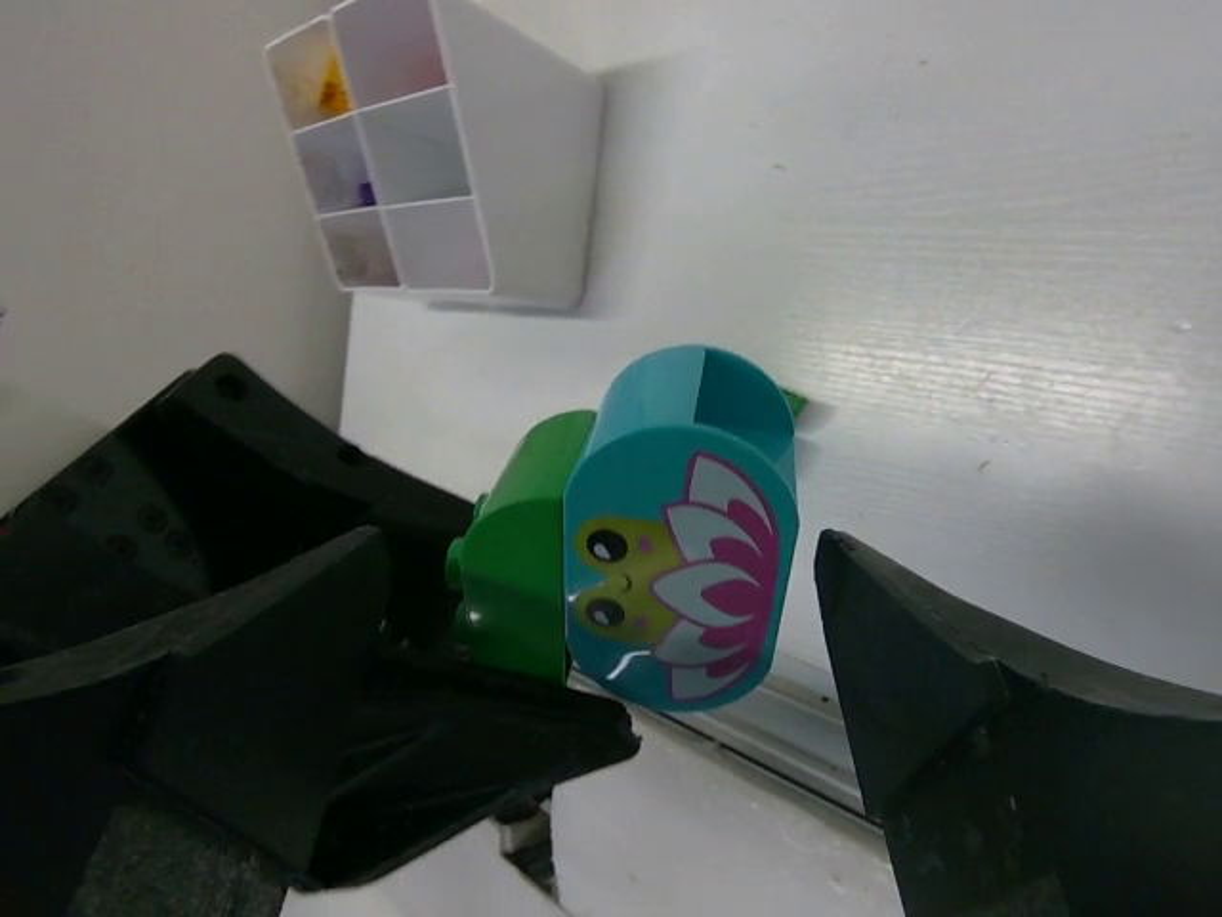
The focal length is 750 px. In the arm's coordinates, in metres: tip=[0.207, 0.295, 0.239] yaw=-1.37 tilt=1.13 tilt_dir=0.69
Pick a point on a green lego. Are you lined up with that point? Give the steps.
Green lego: pixel (522, 535)
Spot straight below the gripper: (598, 549)
Gap right in the image: about 0.005 m (measured parallel to the ground, though from here the point appears left of the landing spot)
Gap up in the image: about 0.004 m
Image right, in the arm's axes = (cos(yaw), sin(yaw)) = (cos(-1.37), sin(-1.37)) = (0.199, -0.980)
Image up, in the arm's axes = (-sin(yaw), cos(yaw)) = (0.980, 0.199)
Move = gap right * image right + gap up * image up = 0.005 * (0.199, -0.980) + 0.004 * (0.980, 0.199) = (0.005, -0.004) m
Goal = tip + move = (0.207, 0.295) + (0.005, -0.004) = (0.212, 0.291) m
Distance to move = sqrt(0.005^2 + (-0.004)^2) = 0.006 m
Lined up (within 0.02 m)? 0.006 < 0.02, so yes
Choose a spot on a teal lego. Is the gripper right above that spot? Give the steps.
Teal lego: pixel (688, 553)
Spot straight below the gripper: (598, 549)
Gap right in the image: about 0.029 m
Gap up in the image: about 0.001 m
Image right, in the arm's axes = (cos(yaw), sin(yaw)) = (cos(-1.37), sin(-1.37)) = (0.199, -0.980)
Image up, in the arm's axes = (-sin(yaw), cos(yaw)) = (0.980, 0.199)
Move = gap right * image right + gap up * image up = 0.029 * (0.199, -0.980) + 0.001 * (0.980, 0.199) = (0.007, -0.028) m
Goal = tip + move = (0.207, 0.295) + (0.007, -0.028) = (0.214, 0.267) m
Distance to move = sqrt(0.007^2 + (-0.028)^2) = 0.029 m
Lined up (within 0.02 m)? 0.029 >= 0.02, so no
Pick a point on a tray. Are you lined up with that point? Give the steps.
Tray: pixel (440, 174)
Spot straight below the gripper: (598, 549)
Gap right in the image: about -0.306 m
Gap up in the image: about 0.212 m
Image right, in the arm's axes = (cos(yaw), sin(yaw)) = (cos(-1.37), sin(-1.37)) = (0.199, -0.980)
Image up, in the arm's axes = (-sin(yaw), cos(yaw)) = (0.980, 0.199)
Move = gap right * image right + gap up * image up = -0.306 * (0.199, -0.980) + 0.212 * (0.980, 0.199) = (0.147, 0.342) m
Goal = tip + move = (0.207, 0.295) + (0.147, 0.342) = (0.354, 0.637) m
Distance to move = sqrt(0.147^2 + 0.342^2) = 0.372 m
Lined up (within 0.02 m)? 0.372 >= 0.02, so no
